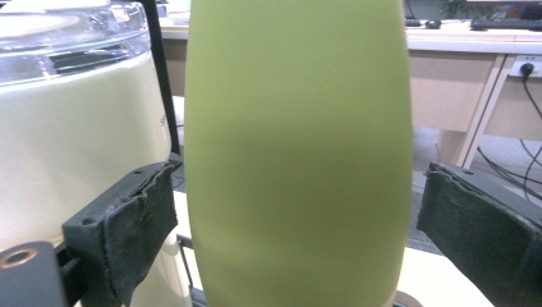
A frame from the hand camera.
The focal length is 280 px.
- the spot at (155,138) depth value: 5 in
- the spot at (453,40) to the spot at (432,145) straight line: 35 in
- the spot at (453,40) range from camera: 43 in
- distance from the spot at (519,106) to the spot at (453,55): 14 in
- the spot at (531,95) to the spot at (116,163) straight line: 58 in
